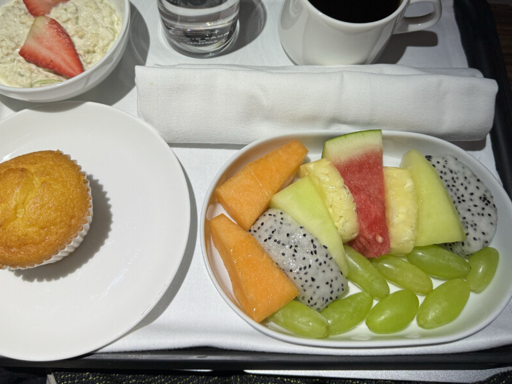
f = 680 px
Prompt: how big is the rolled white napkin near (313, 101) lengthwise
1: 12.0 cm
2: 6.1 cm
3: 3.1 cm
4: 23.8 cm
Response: 4

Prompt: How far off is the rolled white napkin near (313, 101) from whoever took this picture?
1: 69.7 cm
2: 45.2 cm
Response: 2

